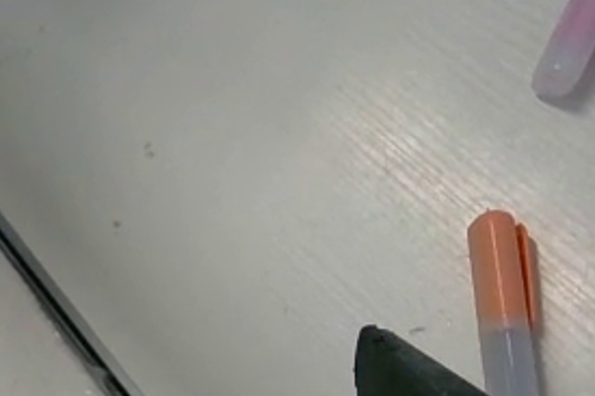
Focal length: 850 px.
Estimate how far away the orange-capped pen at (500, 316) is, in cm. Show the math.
True span ~ 2.1 cm
Endpoints: (479, 319), (537, 312)
Span in pixels = sqrt((537 - 479)**2 + (319 - 312)**2) = 58 px
Depth = focal length * true span / span in pixels = 850 * 2.1 / 58 = 30.8 cm
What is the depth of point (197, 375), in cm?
38.2
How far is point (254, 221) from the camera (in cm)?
38.7
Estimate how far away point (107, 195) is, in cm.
43.6
